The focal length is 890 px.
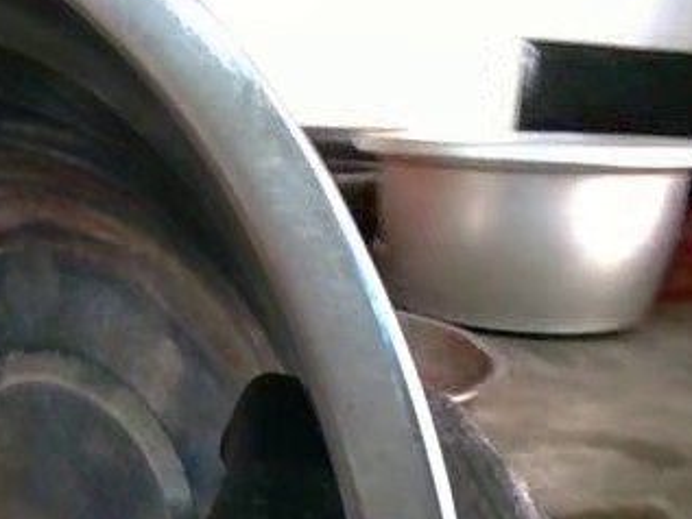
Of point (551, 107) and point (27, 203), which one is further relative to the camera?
point (551, 107)

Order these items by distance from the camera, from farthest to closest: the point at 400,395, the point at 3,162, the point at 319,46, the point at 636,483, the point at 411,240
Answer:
1. the point at 319,46
2. the point at 411,240
3. the point at 636,483
4. the point at 3,162
5. the point at 400,395

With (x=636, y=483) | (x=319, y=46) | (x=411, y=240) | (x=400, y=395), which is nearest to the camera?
(x=400, y=395)

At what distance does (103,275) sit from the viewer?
0.116 metres

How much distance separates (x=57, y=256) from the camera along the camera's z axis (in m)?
0.118

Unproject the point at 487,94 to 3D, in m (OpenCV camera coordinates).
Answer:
(0.143, -0.166, 0.943)

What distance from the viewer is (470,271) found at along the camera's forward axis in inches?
23.17

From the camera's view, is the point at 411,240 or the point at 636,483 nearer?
the point at 636,483

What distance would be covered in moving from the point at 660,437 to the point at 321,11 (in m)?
0.580

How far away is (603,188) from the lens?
557 millimetres

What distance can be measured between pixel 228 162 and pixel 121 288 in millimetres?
59

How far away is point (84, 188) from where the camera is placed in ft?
0.364

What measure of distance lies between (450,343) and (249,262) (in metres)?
0.389

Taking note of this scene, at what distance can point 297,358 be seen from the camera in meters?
0.060

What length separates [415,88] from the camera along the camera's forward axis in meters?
0.918

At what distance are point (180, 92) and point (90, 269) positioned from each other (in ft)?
0.197

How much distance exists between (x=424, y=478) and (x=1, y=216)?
84 mm

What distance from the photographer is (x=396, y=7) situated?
899 mm

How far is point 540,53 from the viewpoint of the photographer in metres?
0.953

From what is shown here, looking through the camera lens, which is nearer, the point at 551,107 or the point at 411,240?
the point at 411,240

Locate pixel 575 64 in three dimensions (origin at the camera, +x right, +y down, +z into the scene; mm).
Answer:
(236, -201, 968)

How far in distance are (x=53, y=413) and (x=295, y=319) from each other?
7.5 centimetres

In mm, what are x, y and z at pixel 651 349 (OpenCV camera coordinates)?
(196, 60, 589)
